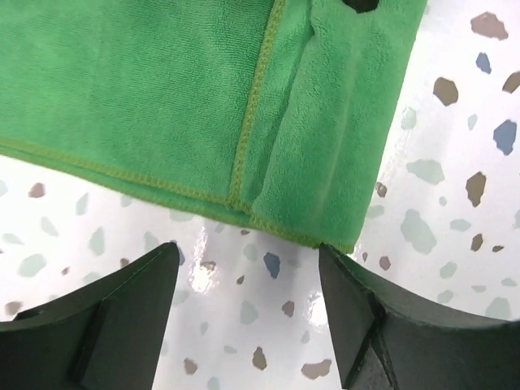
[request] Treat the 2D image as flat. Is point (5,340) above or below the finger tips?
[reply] below
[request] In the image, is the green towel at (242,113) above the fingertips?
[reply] yep
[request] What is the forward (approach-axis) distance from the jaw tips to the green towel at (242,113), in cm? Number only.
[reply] 7.1
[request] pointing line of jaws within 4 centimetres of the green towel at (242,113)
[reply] yep
